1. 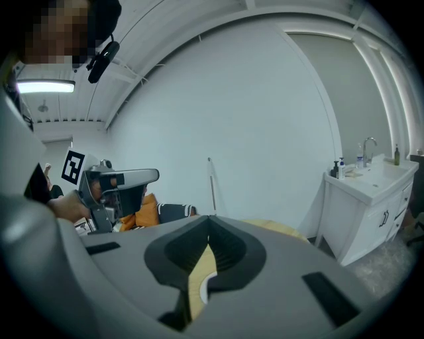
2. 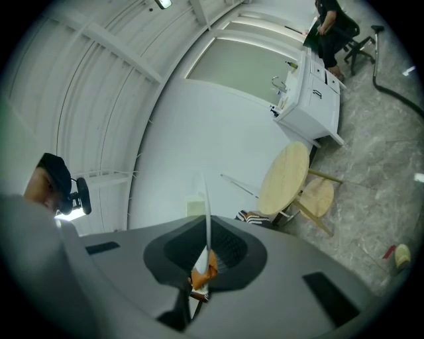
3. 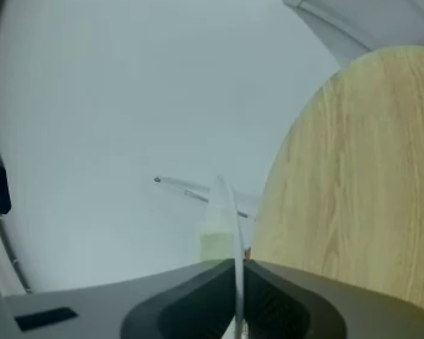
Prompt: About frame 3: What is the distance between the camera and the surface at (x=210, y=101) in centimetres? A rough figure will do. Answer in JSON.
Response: {"answer_cm": 81}

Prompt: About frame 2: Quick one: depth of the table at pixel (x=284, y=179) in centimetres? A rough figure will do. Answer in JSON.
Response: {"answer_cm": 57}

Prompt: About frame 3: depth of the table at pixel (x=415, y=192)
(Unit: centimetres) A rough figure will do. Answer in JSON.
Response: {"answer_cm": 10}

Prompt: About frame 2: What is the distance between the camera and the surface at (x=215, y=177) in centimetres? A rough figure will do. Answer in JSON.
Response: {"answer_cm": 142}

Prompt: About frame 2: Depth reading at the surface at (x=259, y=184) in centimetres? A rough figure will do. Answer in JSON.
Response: {"answer_cm": 129}

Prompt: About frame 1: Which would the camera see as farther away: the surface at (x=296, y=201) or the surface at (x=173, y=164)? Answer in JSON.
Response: {"answer": "surface at (x=173, y=164)"}

